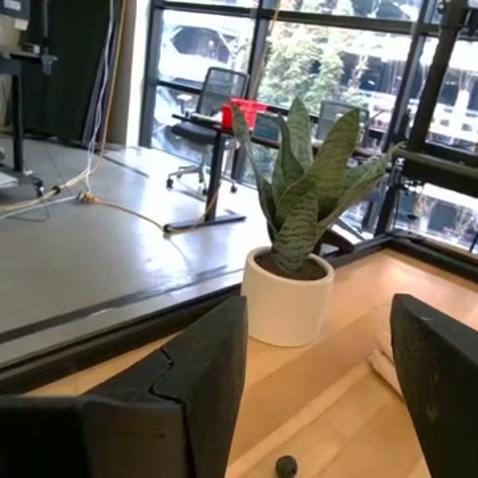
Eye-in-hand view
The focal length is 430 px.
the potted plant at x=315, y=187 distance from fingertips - 310 millimetres
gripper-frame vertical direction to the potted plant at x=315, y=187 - down
